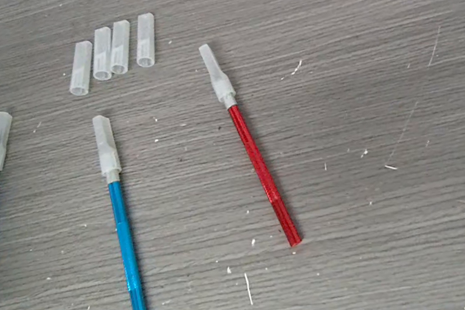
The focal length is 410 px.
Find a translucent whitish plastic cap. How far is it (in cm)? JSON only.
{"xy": [81, 65], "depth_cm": 31.8}
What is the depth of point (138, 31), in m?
0.318
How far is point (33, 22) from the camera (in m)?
0.352
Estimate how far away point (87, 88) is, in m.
0.315
